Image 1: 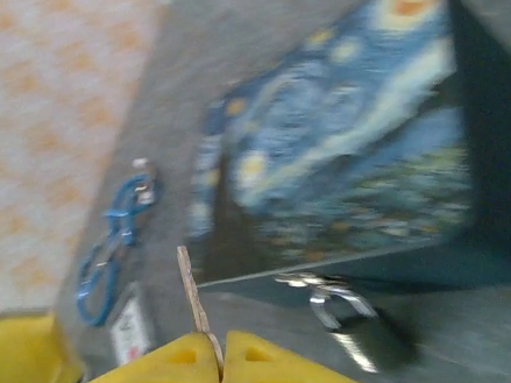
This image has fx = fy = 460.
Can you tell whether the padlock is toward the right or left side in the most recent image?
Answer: right
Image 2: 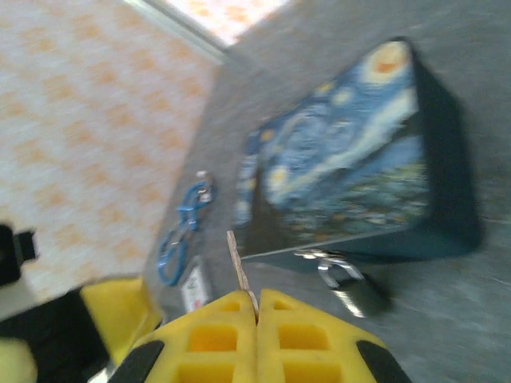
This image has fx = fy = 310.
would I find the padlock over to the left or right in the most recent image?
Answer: right
